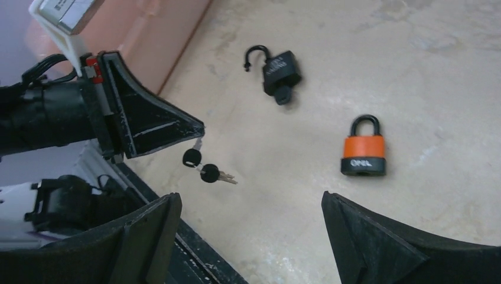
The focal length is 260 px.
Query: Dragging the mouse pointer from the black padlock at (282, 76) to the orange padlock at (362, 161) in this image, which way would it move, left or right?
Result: right
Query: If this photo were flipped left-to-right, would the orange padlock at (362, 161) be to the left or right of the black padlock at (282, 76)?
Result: left
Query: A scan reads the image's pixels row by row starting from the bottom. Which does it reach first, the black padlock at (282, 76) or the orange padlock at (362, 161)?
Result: the orange padlock
